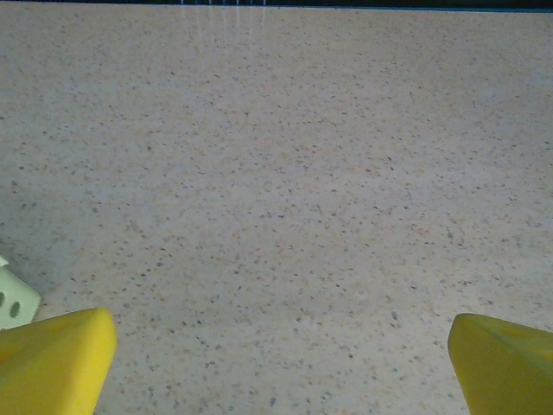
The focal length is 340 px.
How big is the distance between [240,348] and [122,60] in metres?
0.316

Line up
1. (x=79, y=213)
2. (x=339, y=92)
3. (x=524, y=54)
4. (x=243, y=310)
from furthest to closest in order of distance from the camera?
(x=524, y=54)
(x=339, y=92)
(x=79, y=213)
(x=243, y=310)

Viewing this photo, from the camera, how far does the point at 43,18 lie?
1.257 ft

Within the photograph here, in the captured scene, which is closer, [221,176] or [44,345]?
[44,345]

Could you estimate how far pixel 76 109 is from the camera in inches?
12.06

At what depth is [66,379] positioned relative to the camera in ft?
0.247

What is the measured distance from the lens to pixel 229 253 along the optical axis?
0.239 metres

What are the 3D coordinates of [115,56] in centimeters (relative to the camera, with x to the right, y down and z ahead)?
(-17.1, -16.0, 35.4)

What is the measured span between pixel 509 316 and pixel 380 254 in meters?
0.094

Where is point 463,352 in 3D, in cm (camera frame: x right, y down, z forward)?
(4.9, 3.8, 8.7)

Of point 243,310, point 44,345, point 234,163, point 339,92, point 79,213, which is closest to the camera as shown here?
point 44,345

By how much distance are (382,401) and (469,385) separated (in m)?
0.129

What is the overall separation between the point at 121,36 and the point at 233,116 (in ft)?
0.595

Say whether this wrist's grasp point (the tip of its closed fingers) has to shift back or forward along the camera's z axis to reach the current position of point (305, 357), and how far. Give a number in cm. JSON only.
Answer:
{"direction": "forward", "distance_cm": 11.1}

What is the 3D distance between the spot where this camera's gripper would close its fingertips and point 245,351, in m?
0.125

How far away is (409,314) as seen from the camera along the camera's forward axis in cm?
22.4

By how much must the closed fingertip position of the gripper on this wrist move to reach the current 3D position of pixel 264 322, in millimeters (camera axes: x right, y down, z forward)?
(-9, 39, 121)

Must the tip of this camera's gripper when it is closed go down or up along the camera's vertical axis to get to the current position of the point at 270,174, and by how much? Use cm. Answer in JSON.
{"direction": "up", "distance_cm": 6.2}

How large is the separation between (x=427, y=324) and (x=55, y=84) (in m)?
0.385

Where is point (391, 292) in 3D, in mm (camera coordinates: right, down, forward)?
(80, 59, 231)

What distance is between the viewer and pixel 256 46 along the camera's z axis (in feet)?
1.257

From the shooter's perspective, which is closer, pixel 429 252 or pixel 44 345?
pixel 44 345

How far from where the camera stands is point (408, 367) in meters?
0.205

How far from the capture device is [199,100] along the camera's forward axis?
325 mm

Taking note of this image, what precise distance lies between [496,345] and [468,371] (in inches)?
0.61

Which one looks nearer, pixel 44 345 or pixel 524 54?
pixel 44 345

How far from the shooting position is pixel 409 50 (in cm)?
40.3
